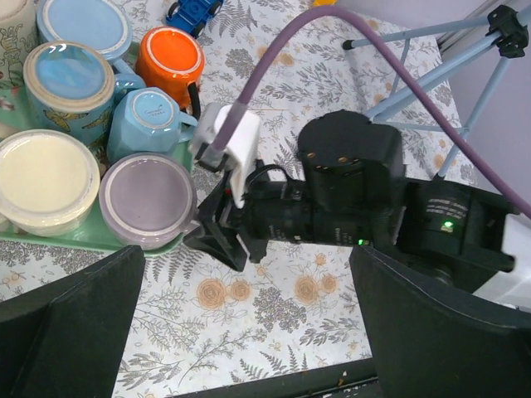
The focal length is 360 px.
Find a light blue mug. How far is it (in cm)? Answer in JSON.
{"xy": [151, 126], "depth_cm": 37.9}
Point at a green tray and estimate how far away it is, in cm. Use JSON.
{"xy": [0, 105], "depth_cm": 42.6}
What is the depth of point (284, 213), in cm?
30.5
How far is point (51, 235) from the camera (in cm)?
39.8
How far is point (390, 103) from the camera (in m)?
0.52
